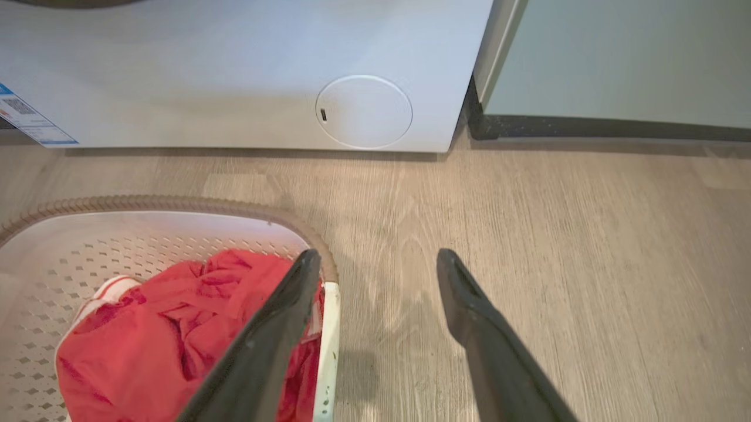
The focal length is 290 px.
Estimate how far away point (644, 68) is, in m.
0.276
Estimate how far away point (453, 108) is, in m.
0.319
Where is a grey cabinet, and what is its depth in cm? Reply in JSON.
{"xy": [616, 58], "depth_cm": 26.7}
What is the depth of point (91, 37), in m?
0.251
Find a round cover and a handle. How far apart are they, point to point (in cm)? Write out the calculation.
Round cover: pixel (364, 112), depth ≈ 32.5 cm
Handle: pixel (329, 339), depth ≈ 16.8 cm
Difference in the image plane ≈ 18.6 cm
Depth difference = 32.5 - 16.8 = 15.7 cm
Straight-line distance = √(difference in the image plane² + depth difference²) = √(18.6² + 15.7²) = 24.3 cm
